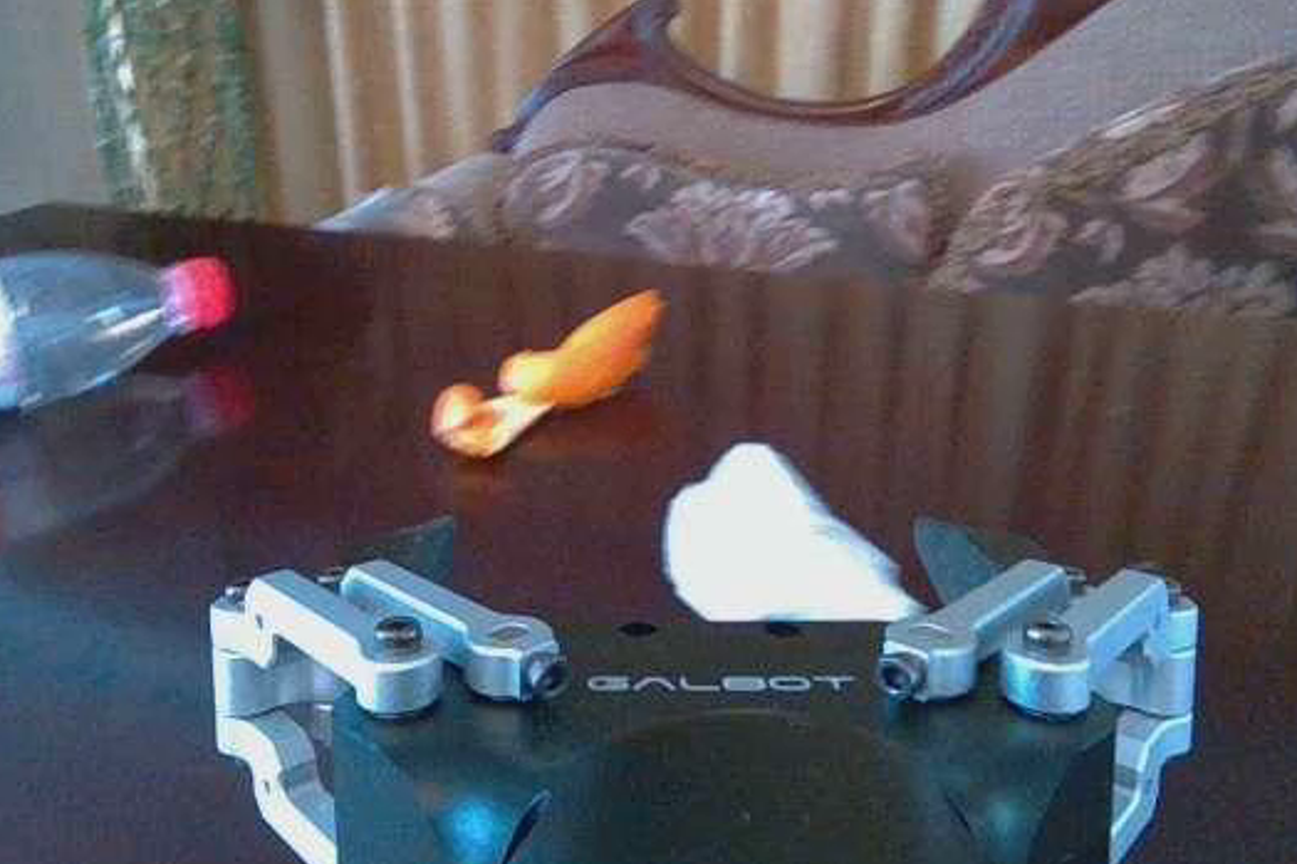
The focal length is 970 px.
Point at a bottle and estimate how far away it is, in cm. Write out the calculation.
Pixel: (6, 342)
Edge pixels: (27, 256), (52, 402)
Size in pixels = √((52 - 27)² + (402 - 256)²) = 148 px
True size ≈ 6.3 cm
Depth = focal length × true size / size in pixels = 970 × 6.3 / 148 = 41.3 cm
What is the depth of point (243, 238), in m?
0.628
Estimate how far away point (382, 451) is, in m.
0.369
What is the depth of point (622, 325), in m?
0.409
